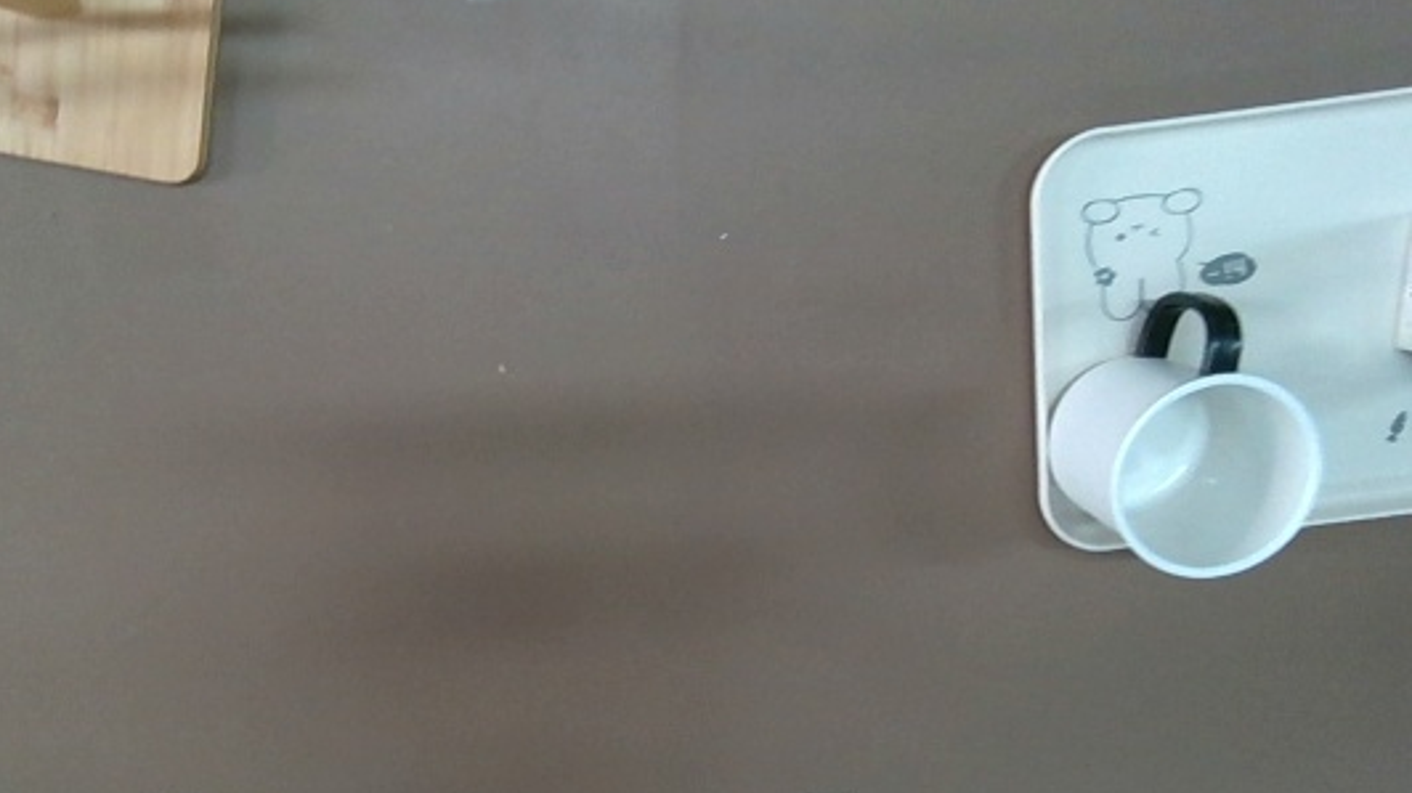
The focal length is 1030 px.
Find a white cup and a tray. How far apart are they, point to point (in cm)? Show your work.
White cup: pixel (1190, 462), depth ≈ 54.5 cm
Tray: pixel (1272, 210), depth ≈ 51.3 cm
Offset in the image plane ≈ 13.0 cm
Depth offset = 54.5 - 51.3 = 3.2 cm
Distance = √(offset in the image plane² + depth offset²) = √(13.0² + 3.2²) = 13.4 cm
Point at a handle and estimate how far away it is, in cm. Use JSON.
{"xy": [1166, 311], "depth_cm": 50.5}
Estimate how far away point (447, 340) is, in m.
0.53
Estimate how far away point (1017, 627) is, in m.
0.57
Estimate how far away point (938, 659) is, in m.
0.57
